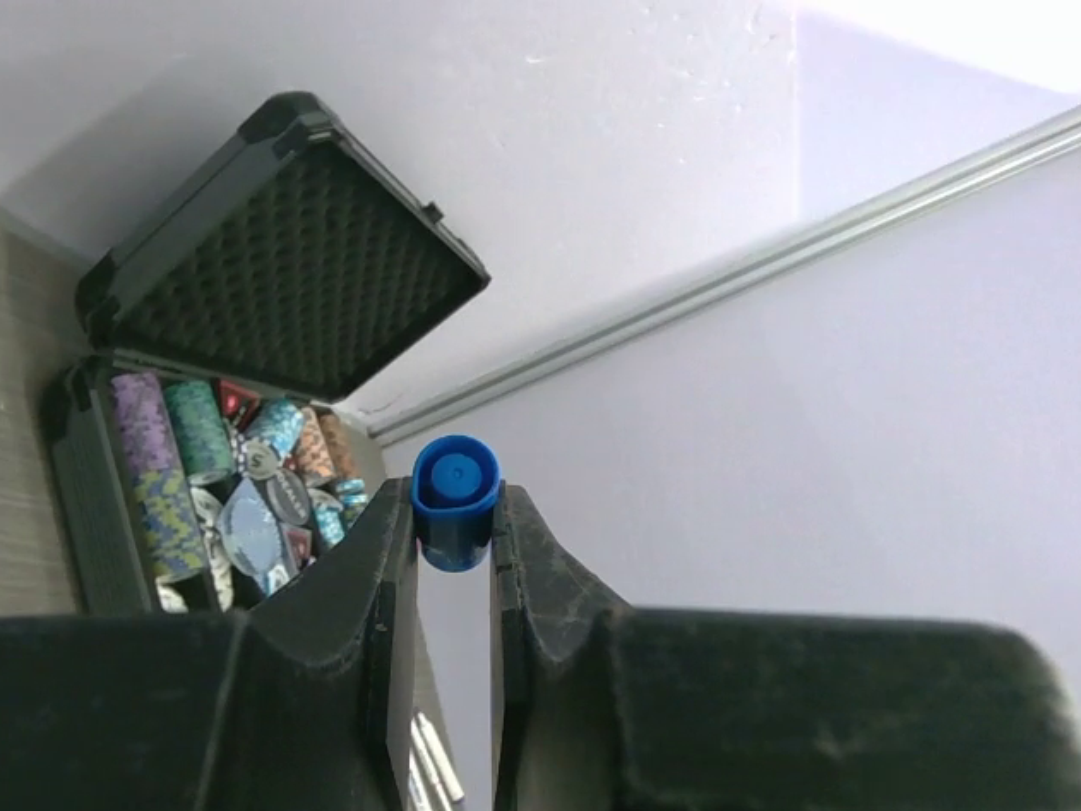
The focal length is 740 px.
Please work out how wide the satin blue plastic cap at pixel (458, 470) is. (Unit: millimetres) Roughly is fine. 15
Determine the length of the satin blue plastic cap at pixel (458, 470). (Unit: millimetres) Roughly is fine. 25
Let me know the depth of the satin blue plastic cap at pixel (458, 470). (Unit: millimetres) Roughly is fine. 130
